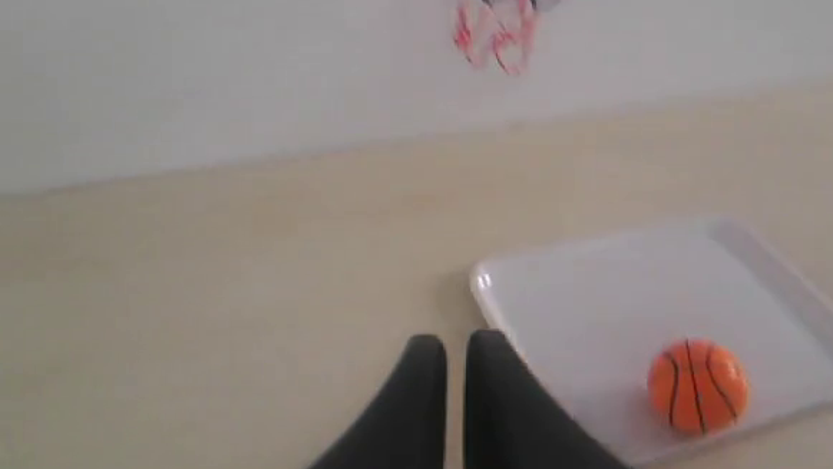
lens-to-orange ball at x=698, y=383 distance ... 43.2 centimetres
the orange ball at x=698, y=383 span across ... 6.0 centimetres
